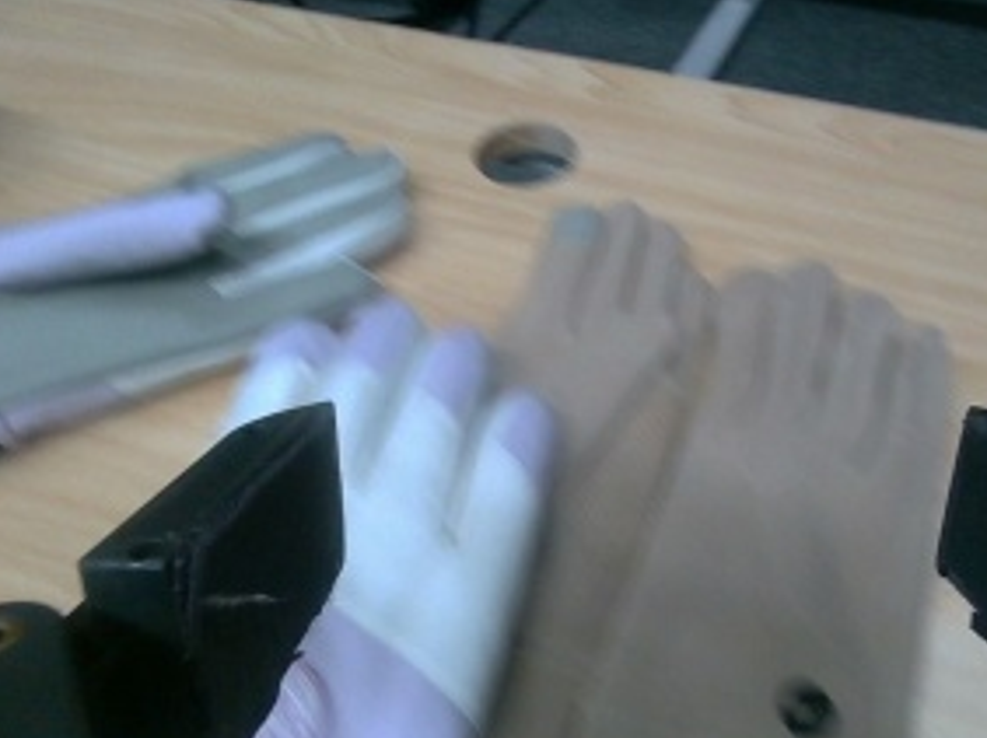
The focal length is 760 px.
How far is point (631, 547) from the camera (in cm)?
24.9
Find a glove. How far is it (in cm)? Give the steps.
Location: (1, 330)
Edge pixels: (68, 216), (133, 394)
Span in pixels = sqrt((133 - 68)^2 + (394 - 216)^2) = 189 px
Real span: about 7.0 cm
Depth = focal length * real span / span in pixels = 760 * 7.0 / 189 = 28.1 cm
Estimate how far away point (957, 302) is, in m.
0.304
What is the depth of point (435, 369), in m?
0.245
